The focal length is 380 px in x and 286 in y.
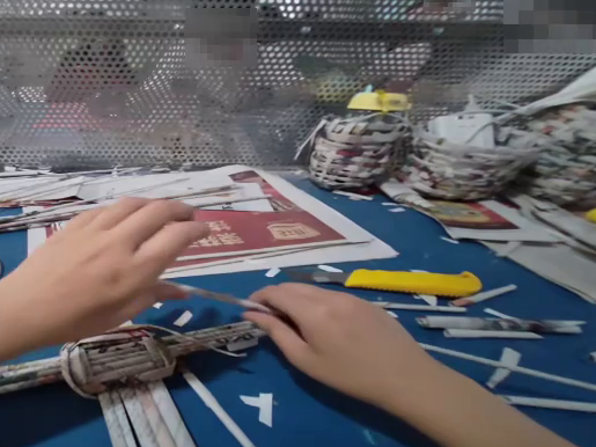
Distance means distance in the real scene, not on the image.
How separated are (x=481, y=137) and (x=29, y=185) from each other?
0.673 m

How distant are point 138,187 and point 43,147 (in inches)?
10.38

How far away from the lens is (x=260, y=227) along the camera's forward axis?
50.9cm

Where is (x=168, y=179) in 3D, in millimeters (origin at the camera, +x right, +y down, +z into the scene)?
(-194, -98, 596)

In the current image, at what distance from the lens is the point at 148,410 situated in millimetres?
223

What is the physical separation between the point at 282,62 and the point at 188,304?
62.11 inches

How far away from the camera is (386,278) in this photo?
1.495 feet

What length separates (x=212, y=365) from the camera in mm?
280

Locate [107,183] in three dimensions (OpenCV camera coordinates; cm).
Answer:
(-26.9, -8.5, 52.2)

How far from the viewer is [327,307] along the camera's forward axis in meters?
0.247

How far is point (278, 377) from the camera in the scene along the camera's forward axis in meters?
0.294

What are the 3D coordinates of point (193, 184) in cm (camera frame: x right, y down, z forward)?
(-15.0, -8.2, 58.3)

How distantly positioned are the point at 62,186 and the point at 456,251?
515 mm

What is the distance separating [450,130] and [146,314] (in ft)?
1.955

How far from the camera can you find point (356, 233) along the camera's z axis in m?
0.543

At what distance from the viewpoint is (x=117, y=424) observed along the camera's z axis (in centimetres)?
20.8

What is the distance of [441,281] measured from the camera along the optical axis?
0.473 meters
